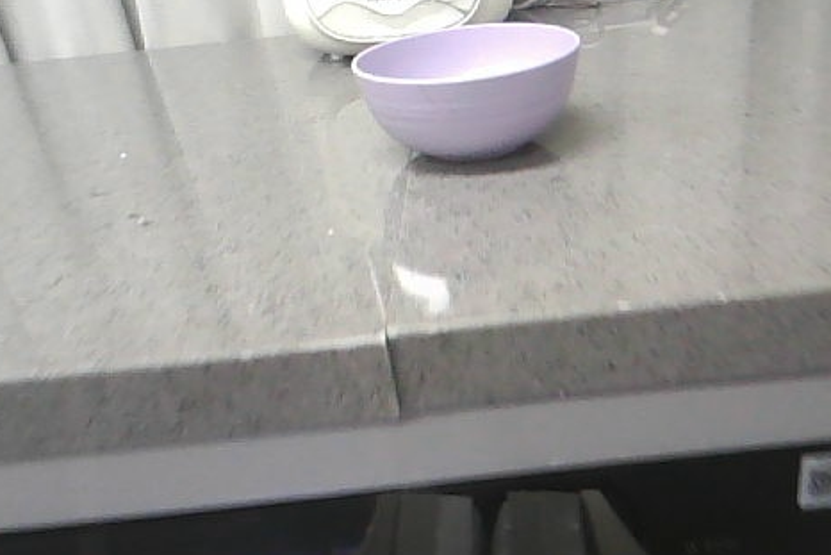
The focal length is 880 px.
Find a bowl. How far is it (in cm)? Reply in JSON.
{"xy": [471, 91], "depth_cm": 46.5}
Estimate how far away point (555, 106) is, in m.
0.50
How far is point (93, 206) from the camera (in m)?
0.52
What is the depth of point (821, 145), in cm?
48.6
